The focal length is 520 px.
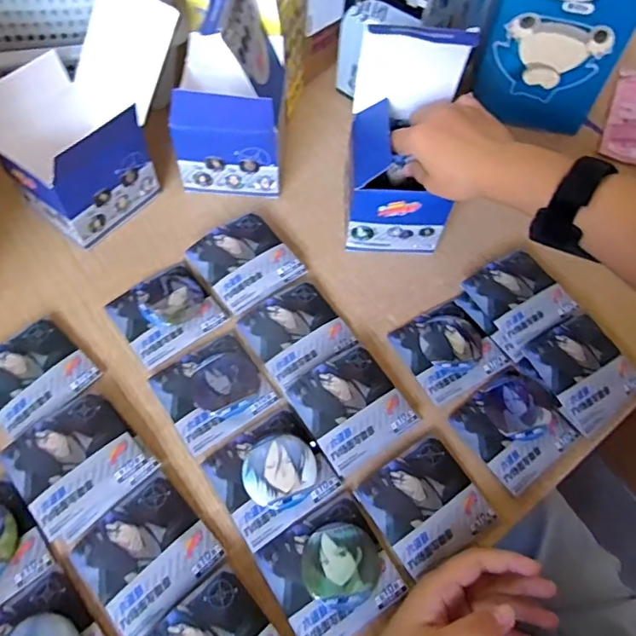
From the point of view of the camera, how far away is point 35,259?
0.511m

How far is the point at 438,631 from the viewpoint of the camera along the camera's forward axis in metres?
0.329

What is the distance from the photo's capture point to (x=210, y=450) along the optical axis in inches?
16.70

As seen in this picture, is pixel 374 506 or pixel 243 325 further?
pixel 243 325

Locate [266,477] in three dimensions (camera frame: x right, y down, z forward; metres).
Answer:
(-0.040, 0.123, 0.402)

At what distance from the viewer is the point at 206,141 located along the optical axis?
0.496 meters

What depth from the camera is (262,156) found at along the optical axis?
0.508m

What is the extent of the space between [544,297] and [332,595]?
0.320m

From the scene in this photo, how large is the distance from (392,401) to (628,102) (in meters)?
0.515

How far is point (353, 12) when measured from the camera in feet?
1.820

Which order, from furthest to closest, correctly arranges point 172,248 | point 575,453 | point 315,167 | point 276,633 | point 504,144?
point 315,167 > point 172,248 > point 575,453 > point 504,144 > point 276,633

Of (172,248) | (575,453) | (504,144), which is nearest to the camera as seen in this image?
(504,144)

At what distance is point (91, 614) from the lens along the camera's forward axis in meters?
0.362

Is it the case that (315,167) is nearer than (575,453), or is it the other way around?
(575,453)

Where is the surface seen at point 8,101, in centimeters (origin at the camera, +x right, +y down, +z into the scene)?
(-27.2, -19.0, 45.8)

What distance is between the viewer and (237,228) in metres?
0.510

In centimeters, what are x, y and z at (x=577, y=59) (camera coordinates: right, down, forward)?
(27.2, -27.1, 54.7)

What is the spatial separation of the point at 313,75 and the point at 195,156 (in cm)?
22.4

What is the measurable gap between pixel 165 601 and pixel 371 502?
6.40 inches

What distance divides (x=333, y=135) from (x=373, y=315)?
243mm

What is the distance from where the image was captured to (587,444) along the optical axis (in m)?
0.448

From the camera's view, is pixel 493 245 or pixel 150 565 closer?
pixel 150 565

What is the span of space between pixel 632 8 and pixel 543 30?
7.9 cm
